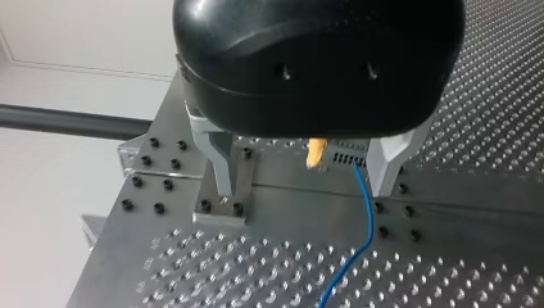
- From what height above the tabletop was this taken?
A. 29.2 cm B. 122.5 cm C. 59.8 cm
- A.
